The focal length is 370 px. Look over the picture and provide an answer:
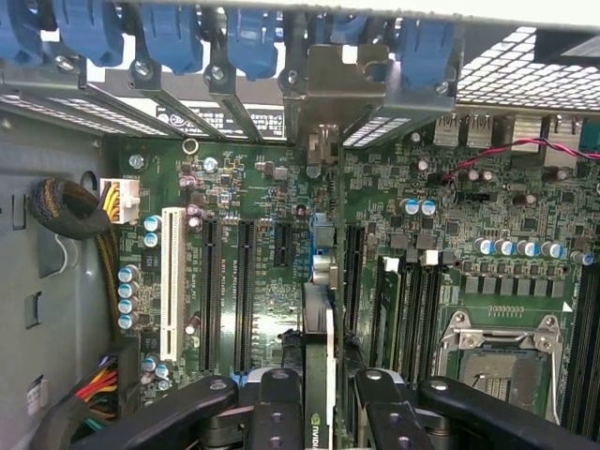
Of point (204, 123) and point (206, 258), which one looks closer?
point (204, 123)

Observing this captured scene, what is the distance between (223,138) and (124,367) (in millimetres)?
137

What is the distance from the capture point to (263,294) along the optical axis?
217 mm

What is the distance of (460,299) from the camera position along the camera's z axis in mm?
219

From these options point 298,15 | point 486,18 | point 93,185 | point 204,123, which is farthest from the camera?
point 93,185

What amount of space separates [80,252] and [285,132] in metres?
0.121

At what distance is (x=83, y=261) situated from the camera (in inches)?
7.59

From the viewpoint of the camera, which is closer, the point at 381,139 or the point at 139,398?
the point at 381,139

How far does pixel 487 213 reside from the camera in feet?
0.704

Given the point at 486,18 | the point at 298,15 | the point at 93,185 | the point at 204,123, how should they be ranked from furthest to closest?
the point at 93,185
the point at 204,123
the point at 298,15
the point at 486,18

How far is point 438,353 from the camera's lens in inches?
8.73

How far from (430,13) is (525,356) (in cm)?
23.0

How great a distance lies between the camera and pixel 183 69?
94 mm

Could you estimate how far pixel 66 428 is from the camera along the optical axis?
0.162 meters

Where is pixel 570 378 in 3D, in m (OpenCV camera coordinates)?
(0.169, 0.093, 0.227)

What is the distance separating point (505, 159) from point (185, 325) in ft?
0.686

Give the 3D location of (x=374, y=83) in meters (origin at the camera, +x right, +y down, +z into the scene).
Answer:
(0.021, -0.040, 0.100)

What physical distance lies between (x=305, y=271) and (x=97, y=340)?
0.124 meters

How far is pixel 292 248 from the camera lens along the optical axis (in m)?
0.214

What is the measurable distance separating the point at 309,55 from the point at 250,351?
6.78 inches

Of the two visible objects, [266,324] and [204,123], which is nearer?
[204,123]

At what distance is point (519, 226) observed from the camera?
8.50 inches

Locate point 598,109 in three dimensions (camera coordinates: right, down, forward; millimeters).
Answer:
(141, -57, 172)
